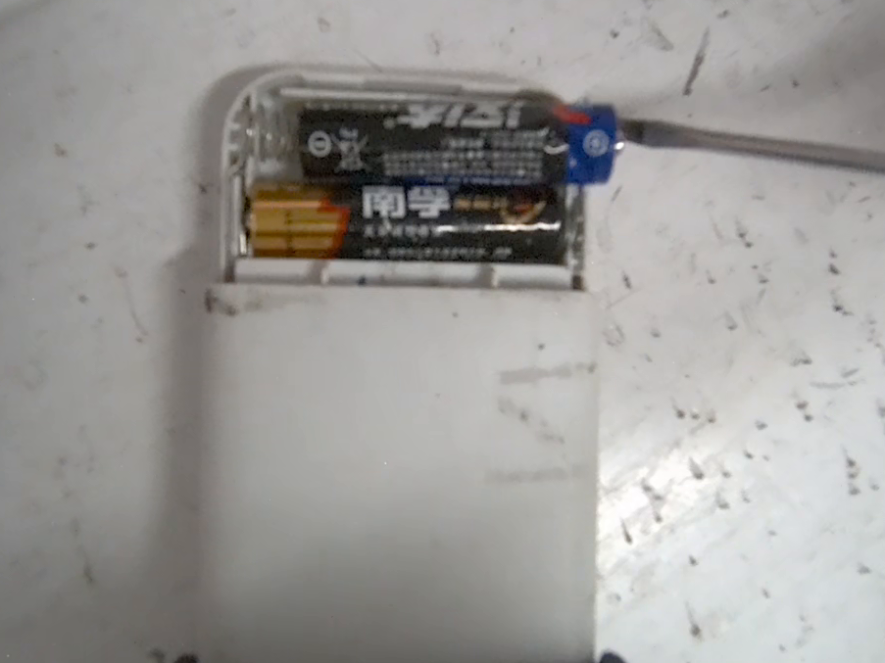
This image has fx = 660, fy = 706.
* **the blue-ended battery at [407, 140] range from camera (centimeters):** 9.2
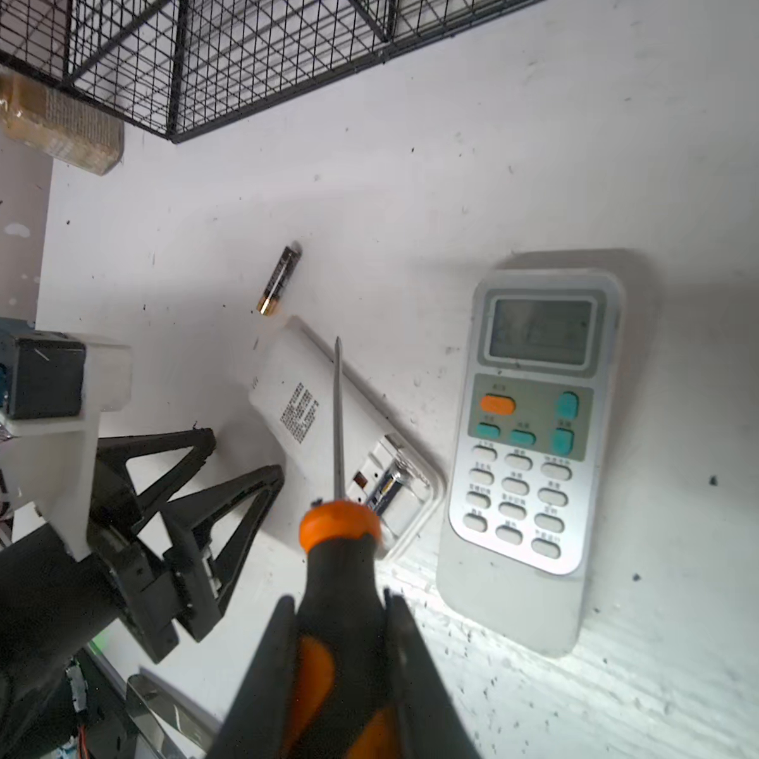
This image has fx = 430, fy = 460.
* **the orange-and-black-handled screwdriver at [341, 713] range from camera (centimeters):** 6.6
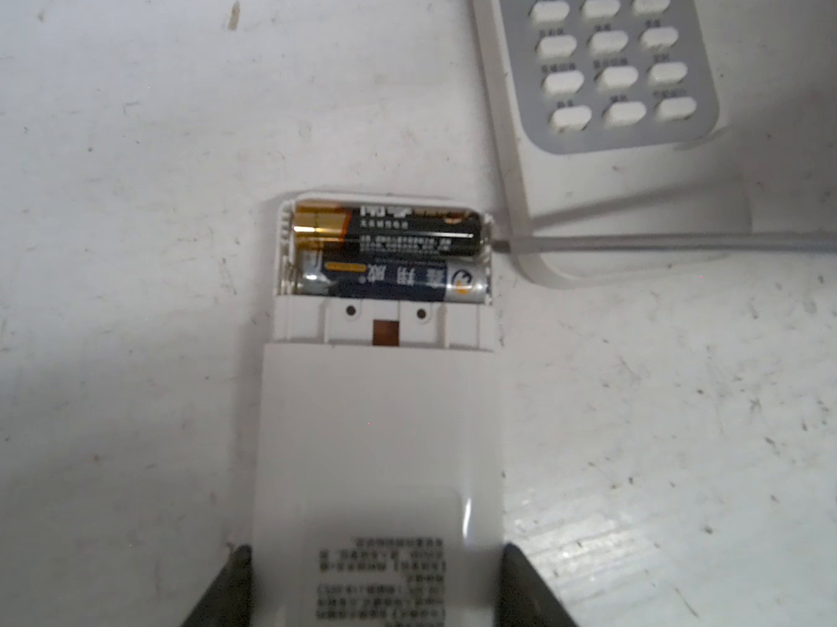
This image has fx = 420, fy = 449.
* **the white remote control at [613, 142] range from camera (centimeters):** 9.9
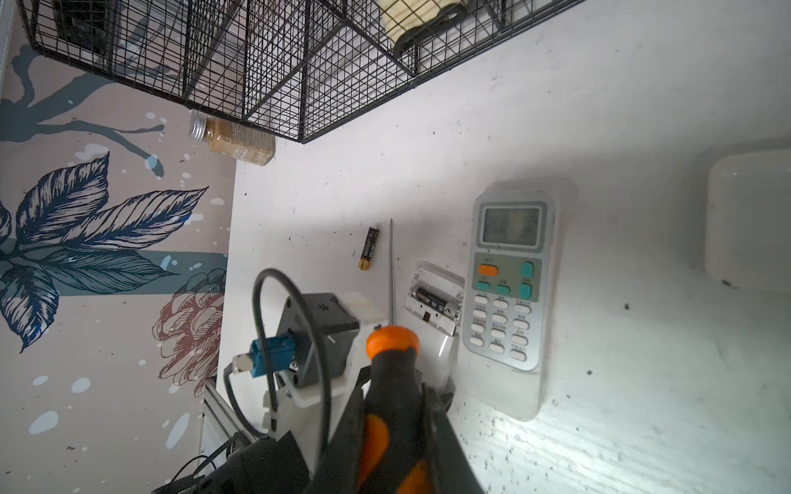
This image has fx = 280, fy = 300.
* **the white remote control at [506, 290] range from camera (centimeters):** 18.1
